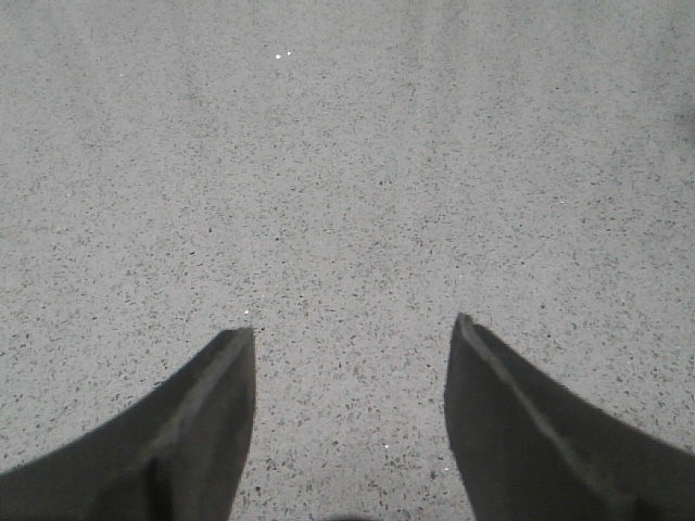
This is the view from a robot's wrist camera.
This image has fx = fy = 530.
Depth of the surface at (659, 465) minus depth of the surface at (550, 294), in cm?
-25.6 cm.
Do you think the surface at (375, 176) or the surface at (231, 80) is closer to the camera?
The surface at (375, 176).
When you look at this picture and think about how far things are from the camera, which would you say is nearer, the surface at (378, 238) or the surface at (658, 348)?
The surface at (658, 348).
